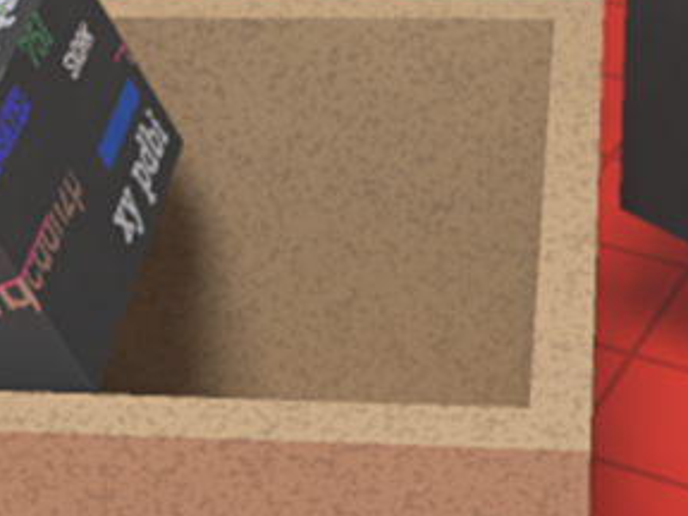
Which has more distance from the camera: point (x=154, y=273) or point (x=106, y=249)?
Point (x=154, y=273).

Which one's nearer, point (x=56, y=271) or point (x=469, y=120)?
Point (x=56, y=271).

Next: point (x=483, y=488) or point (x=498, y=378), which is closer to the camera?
Point (x=483, y=488).

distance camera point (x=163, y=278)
Around 700 millimetres.

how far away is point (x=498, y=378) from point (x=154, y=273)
Around 118 millimetres.

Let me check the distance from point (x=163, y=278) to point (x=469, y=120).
Around 118 millimetres.

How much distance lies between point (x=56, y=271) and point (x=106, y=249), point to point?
Around 33 millimetres.

